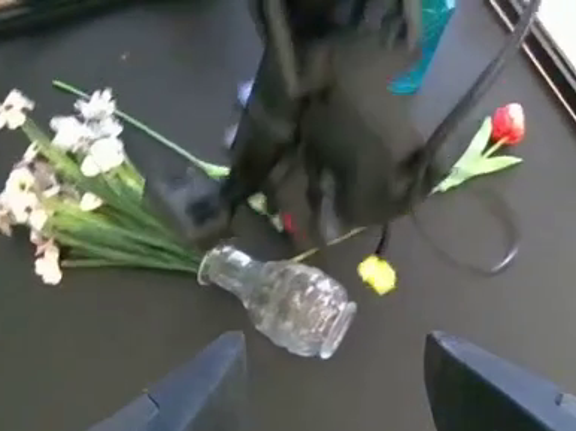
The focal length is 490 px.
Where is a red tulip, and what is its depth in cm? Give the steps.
Pixel: (508, 131)
Endpoints: (508, 105), (508, 143)
Size in the image = 143 - 105 = 38 px
Physical size ≈ 4.1 cm
Distance from the camera = focal length * physical size / size in the image = 490 * 4.1 / 38 = 52.9 cm
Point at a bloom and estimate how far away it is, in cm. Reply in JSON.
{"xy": [11, 109], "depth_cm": 51.1}
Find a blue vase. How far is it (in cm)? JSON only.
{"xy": [434, 27], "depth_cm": 46.4}
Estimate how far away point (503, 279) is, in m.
0.484
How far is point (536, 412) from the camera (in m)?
0.068
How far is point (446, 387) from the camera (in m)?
0.093
